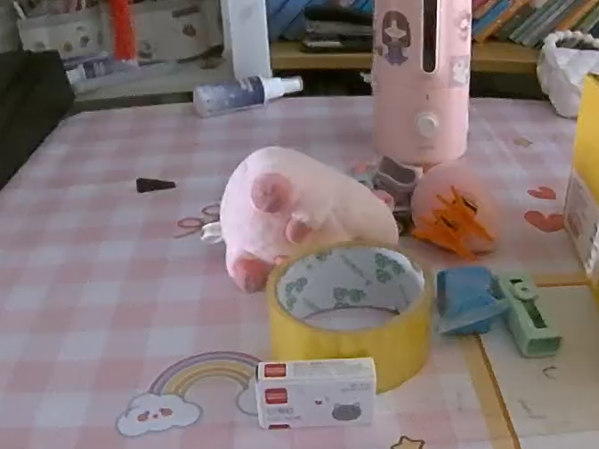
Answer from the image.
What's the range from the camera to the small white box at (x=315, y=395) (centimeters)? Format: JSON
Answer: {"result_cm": 30.6}
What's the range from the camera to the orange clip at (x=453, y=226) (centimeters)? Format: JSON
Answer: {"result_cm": 41.1}
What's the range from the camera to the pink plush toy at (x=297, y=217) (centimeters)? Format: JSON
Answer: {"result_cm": 37.2}
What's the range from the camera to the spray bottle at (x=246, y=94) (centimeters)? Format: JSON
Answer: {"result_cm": 66.8}
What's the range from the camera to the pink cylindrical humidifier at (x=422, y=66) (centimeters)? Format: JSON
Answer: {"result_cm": 49.4}
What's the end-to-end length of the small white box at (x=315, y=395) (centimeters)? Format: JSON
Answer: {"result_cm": 5.6}
